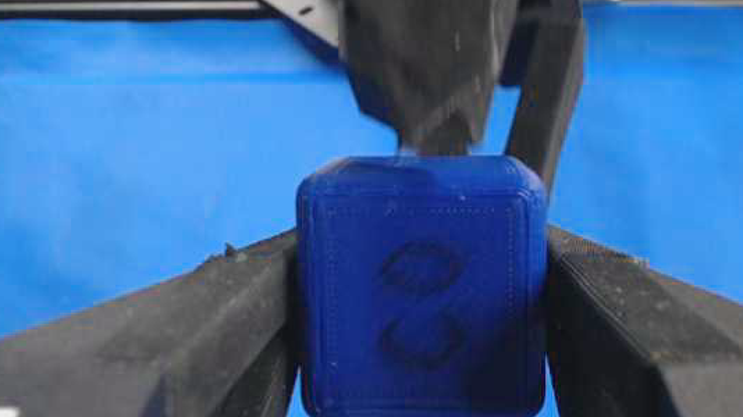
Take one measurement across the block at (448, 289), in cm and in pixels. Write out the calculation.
Real size ≈ 3.6 cm
Edges: (298, 289), (543, 289)
Size in pixels = 543 − 298 = 245 px
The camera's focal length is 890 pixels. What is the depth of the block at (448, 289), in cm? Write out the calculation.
Distance = focal length × real size ÷ size in pixels = 890 × 3.6 ÷ 245 = 13.1 cm
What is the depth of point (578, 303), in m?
0.128
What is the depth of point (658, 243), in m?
0.509
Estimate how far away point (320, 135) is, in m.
0.559
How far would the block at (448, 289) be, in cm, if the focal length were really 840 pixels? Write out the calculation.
Distance = focal length × real size ÷ size in pixels = 840 × 3.6 ÷ 245 = 12.3 cm
